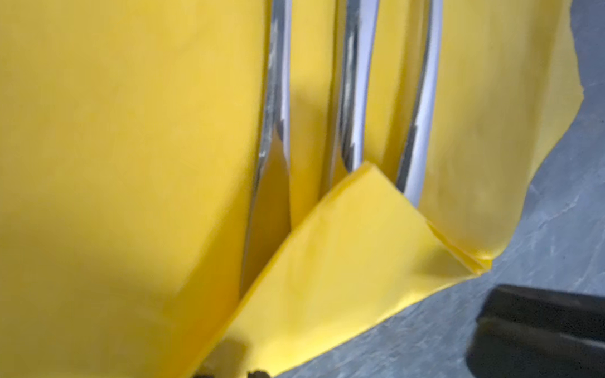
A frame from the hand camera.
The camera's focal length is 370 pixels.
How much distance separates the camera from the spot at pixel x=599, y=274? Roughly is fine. ~27 cm
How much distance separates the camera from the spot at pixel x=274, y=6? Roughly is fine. ~8 cm
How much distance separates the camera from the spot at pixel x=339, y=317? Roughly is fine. ~12 cm
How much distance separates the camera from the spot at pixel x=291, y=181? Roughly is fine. ~10 cm
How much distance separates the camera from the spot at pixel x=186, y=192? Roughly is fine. ~8 cm
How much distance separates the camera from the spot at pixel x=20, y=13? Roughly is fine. ~6 cm
